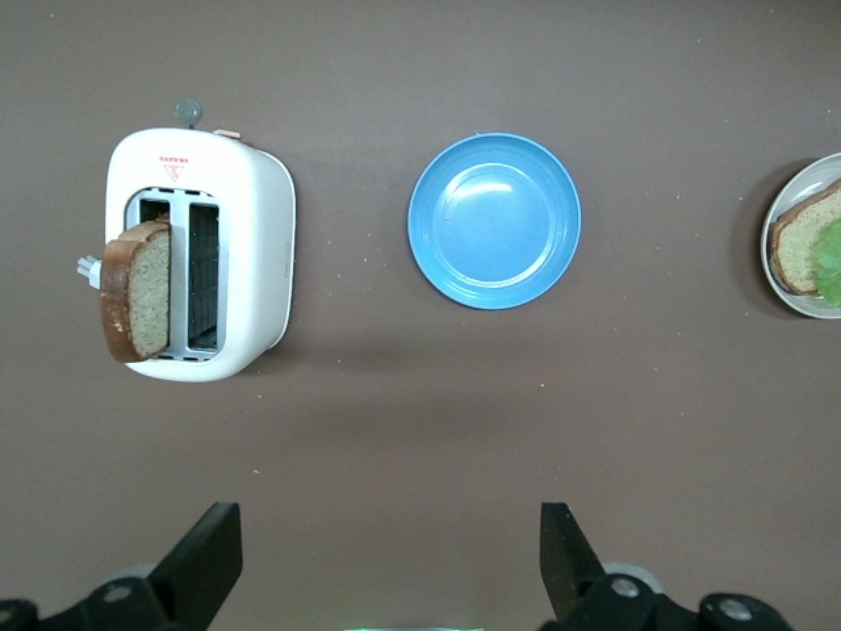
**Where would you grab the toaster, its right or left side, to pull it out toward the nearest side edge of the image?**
left

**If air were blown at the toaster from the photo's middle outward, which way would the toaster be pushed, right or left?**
left

